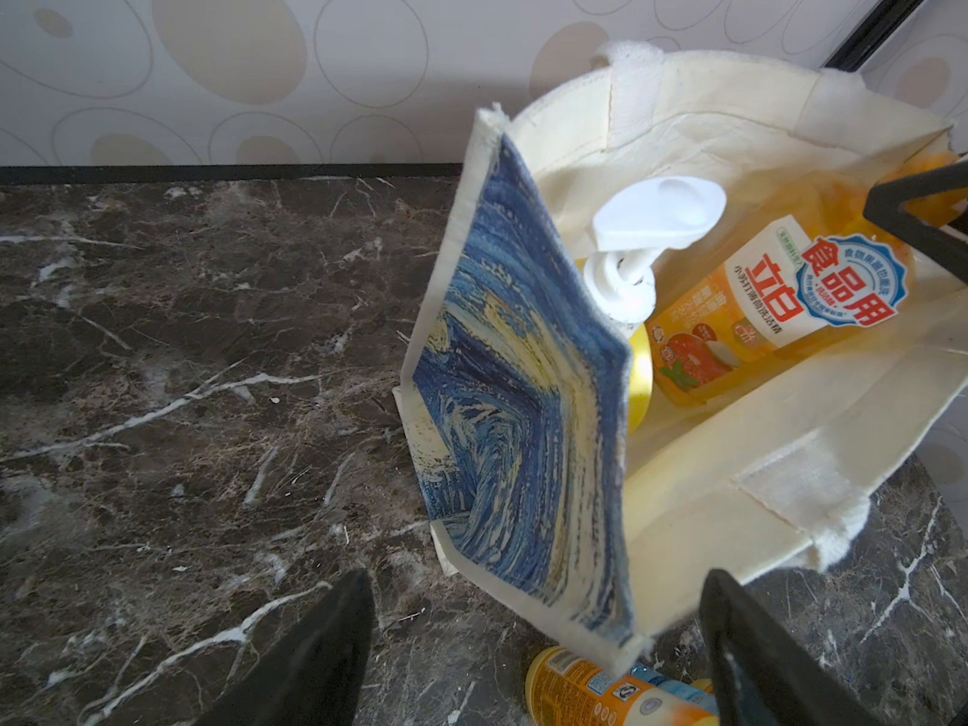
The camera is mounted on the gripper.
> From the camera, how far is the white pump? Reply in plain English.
The depth of the white pump is 5.1 inches.
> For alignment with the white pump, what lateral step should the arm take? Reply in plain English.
Taken left-right from the claw, the white pump is located 1.6 inches right.
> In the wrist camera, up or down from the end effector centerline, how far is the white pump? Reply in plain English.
Relative to where the jaws point in the wrist view, the white pump is 2.7 inches up.
